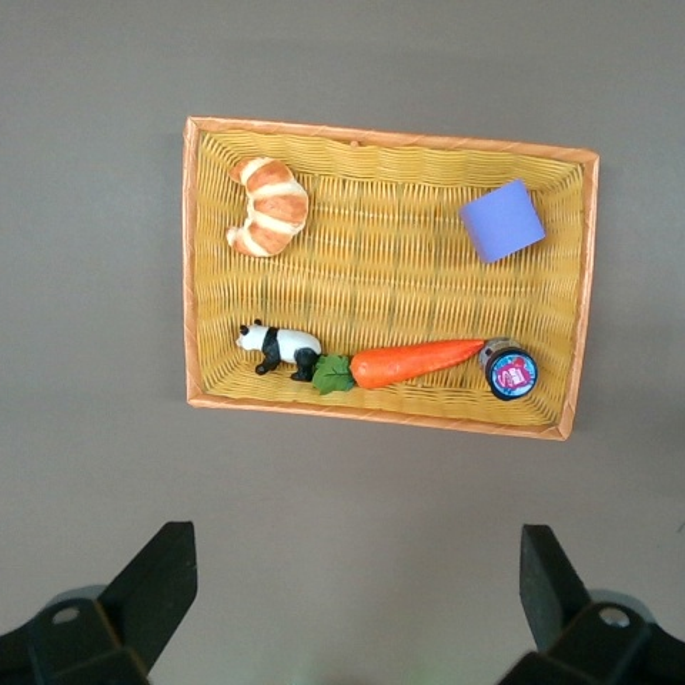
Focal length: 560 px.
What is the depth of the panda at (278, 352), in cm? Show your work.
Physical size: about 8.7 cm
Opposite edges: (237, 341), (316, 362)
Size in the image = sqrt((316 - 237)^2 + (362 - 341)^2) = 82 px
Depth = focal length * physical size / size in the image = 560 * 8.7 / 82 = 59.4 cm
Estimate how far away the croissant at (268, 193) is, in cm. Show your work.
Physical size: about 9.5 cm
Opposite edges: (264, 255), (271, 158)
Size in the image = sqrt((271 - 264)^2 + (255 - 158)^2) = 97 px
Depth = focal length * physical size / size in the image = 560 * 9.5 / 97 = 54.8 cm
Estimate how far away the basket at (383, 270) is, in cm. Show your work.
Physical size: about 39.7 cm
Opposite edges: (185, 261), (590, 295)
Size in the image = sqrt((590 - 185)^2 + (295 - 261)^2) = 406 px
Depth = focal length * physical size / size in the image = 560 * 39.7 / 406 = 54.8 cm
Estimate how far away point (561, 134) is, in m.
0.569
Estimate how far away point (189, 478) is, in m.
0.640
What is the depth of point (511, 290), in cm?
59.2
